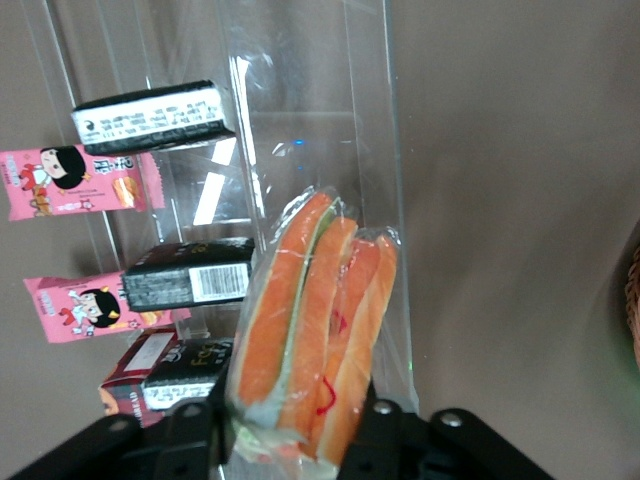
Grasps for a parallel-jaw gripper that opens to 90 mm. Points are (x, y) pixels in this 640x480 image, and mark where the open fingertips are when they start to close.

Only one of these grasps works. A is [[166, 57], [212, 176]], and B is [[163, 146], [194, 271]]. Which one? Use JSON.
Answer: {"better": "A", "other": "finger_hits_object"}

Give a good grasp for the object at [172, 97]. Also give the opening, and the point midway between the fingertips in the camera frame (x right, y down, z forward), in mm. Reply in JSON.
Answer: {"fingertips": [[160, 73], [183, 167]], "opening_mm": 52, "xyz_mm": [-87, -68, 219]}

